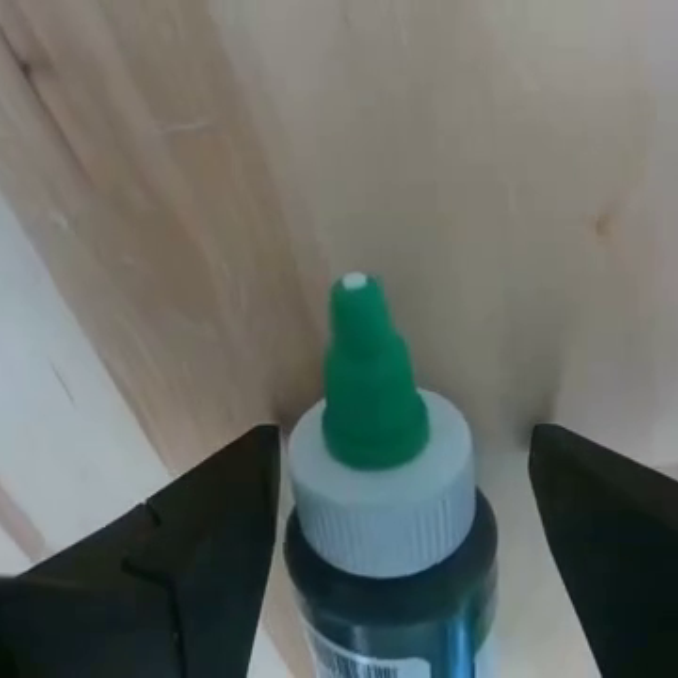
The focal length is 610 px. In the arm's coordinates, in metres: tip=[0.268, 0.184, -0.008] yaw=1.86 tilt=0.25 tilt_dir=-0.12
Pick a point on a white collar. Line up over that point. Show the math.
White collar: at (309, 481)
Where the gripper would land: (407, 446)
Offset right in the picture: about -0.014 m
Offset up in the picture: about 0.012 m (measured in the arm's xy plane; from this camera angle, the point appears below the landing spot)
Picture right, in the arm's axes = (cos(yaw), sin(yaw)) = (cos(1.86), sin(1.86)) = (-0.285, 0.958)
Picture up, in the arm's axes = (-sin(yaw), cos(yaw)) = (-0.958, -0.285)
Move = offset right * picture right + offset up * picture up = -0.014 * (-0.285, 0.958) + 0.012 * (-0.958, -0.285) = (-0.008, -0.017) m
Target = tip + move = (0.268, 0.184) + (-0.008, -0.017) = (0.260, 0.167) m
Length of the move = sqrt((-0.008)^2 + (-0.017)^2) = 0.019 m
Lined up to begin with (within 0.02 m)? 0.019 < 0.02, so yes
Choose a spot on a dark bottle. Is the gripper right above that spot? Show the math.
Dark bottle: at (385, 548)
Where the gripper would land: (407, 446)
Offset right in the picture: about -0.003 m
Offset up in the picture: about 0.005 m (measured in the arm's xy plane; from this camera angle, the point appears below the landing spot)
Picture right, in the arm's axes = (cos(yaw), sin(yaw)) = (cos(1.86), sin(1.86)) = (-0.285, 0.958)
Picture up, in the arm's axes = (-sin(yaw), cos(yaw)) = (-0.958, -0.285)
Move = offset right * picture right + offset up * picture up = -0.003 * (-0.285, 0.958) + 0.005 * (-0.958, -0.285) = (-0.004, -0.004) m
Target = tip + move = (0.268, 0.184) + (-0.004, -0.004) = (0.264, 0.180) m
Length of the move = sqrt((-0.004)^2 + (-0.004)^2) = 0.006 m
Lined up (within 0.02 m)? 0.006 < 0.02, so yes
